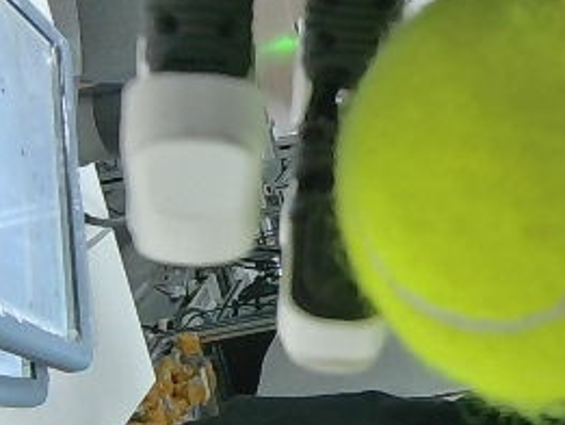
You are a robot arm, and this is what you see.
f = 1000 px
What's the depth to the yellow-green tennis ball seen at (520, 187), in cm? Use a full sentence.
From the lens, the yellow-green tennis ball seen at (520, 187) is about 10.5 cm away.
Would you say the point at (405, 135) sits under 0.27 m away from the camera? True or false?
true
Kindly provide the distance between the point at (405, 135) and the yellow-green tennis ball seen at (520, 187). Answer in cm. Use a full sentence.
The direct distance between the point at (405, 135) and the yellow-green tennis ball seen at (520, 187) works out to 1.4 cm.
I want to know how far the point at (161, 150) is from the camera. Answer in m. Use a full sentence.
In camera coordinates, the point at (161, 150) has a depth of 0.135 m.
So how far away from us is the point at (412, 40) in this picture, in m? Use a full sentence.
Relative to the camera, the point at (412, 40) sits at a depth of 0.111 m.
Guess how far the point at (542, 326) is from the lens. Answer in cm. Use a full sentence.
Looking through the camera, the point at (542, 326) is about 10.8 cm away.
